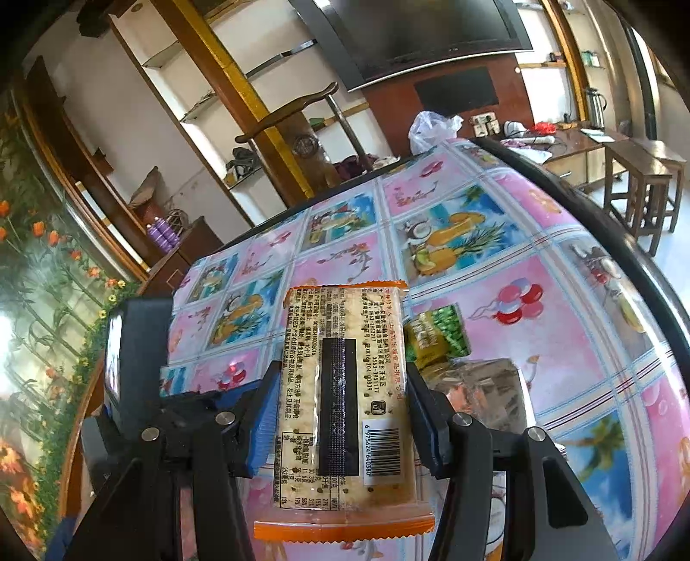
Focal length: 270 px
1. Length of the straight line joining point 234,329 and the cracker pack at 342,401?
29.1 cm.
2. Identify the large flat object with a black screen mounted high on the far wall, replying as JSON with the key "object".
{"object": "television"}
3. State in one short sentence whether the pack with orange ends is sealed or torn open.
The pack looks sealed.
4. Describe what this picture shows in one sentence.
A black gripper holds a clear-wrapped food pack with orange ends above a table covered in a colourful fruit-print cloth, with other small packs on it and shelves, a television and wooden stools in the room behind.
